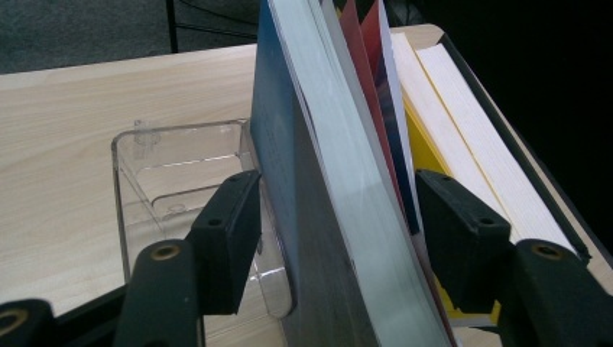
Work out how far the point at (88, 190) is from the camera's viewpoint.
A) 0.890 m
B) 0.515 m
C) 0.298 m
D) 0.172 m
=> C
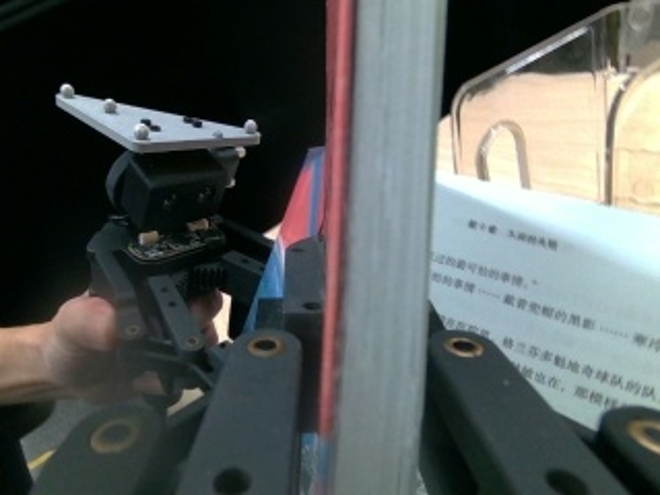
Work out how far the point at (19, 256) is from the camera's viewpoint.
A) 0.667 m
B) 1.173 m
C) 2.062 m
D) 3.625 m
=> B
